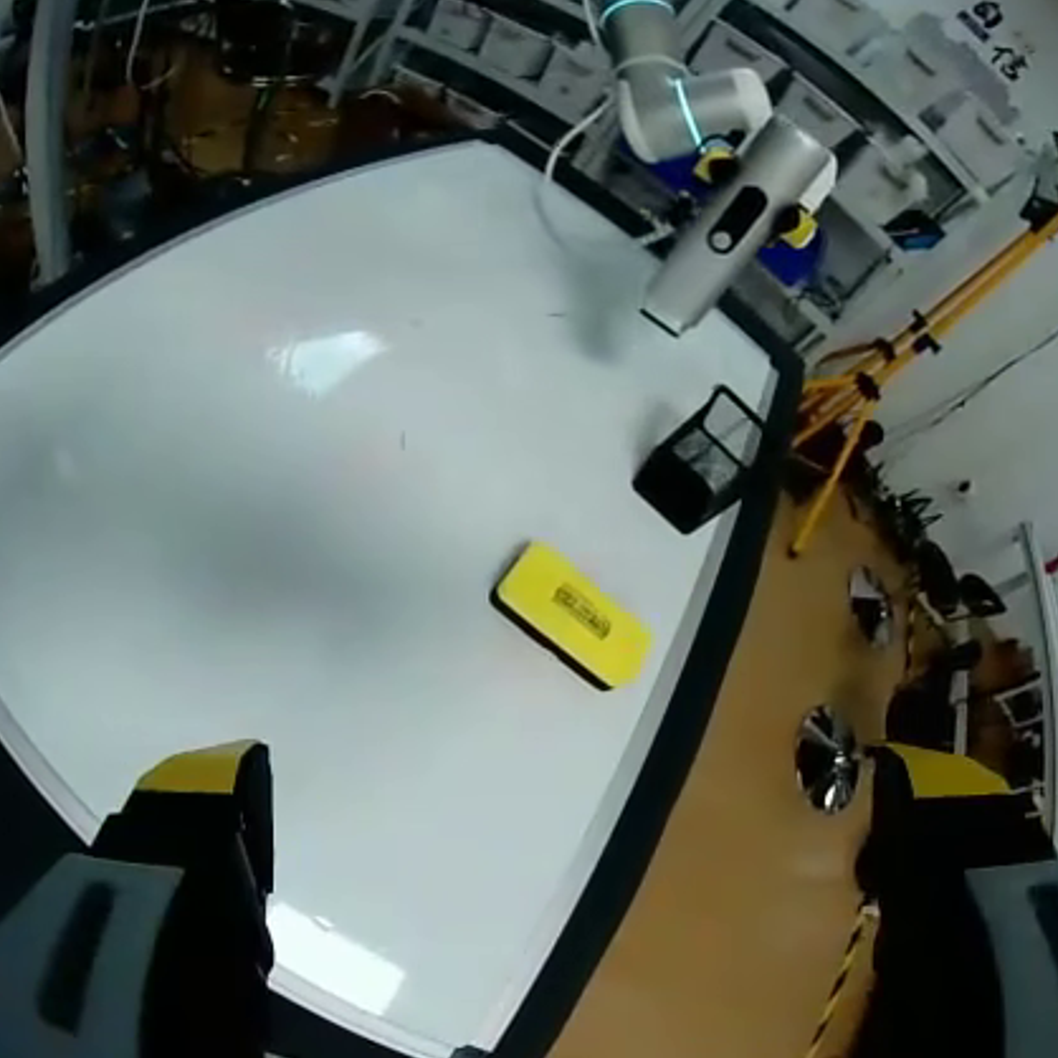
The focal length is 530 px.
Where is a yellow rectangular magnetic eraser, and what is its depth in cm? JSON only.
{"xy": [545, 593], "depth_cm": 34.6}
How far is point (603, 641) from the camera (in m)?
0.35
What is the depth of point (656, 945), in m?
0.99
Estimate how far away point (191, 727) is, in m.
0.22
